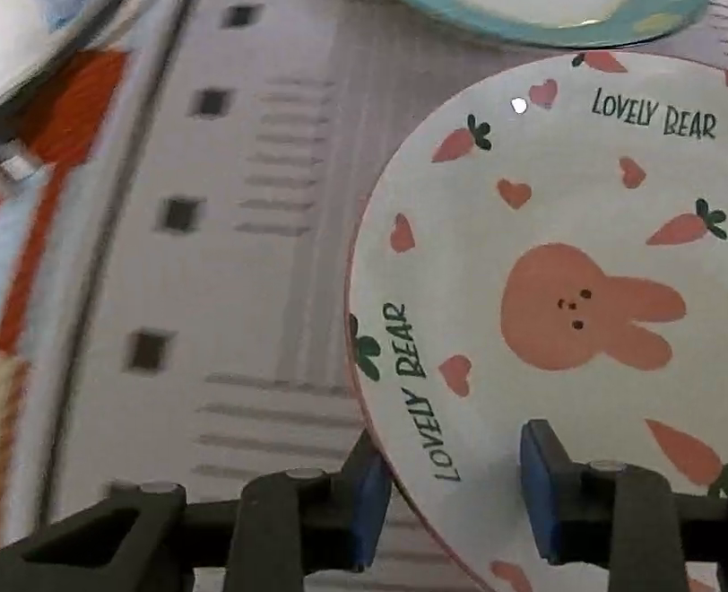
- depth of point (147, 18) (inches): 11.9
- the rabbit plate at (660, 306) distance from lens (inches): 7.2
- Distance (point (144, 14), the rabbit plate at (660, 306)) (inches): 10.7
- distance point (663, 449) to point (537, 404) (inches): 1.5
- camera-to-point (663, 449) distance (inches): 6.5
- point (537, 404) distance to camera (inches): 6.7
